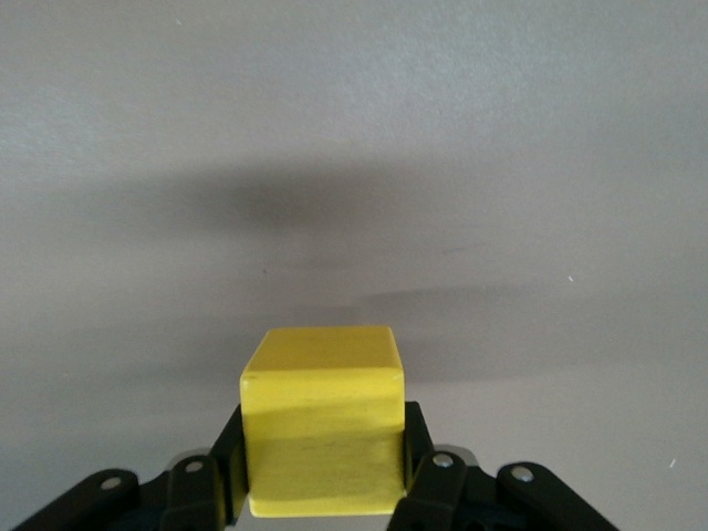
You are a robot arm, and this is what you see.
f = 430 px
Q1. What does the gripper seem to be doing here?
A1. It seems to be picking up or placing an object held between its fingers.

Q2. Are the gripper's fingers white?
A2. No, the gripper's fingers are black.

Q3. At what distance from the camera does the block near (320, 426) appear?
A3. 5.0 inches

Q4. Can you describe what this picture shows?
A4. A yellow block sits between two black gripper fingers with visible screws, against a plain grey surface with soft shadows.

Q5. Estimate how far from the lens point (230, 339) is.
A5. 8.6 inches

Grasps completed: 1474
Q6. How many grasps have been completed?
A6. 1474 grasps

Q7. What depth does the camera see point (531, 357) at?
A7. 8.5 inches

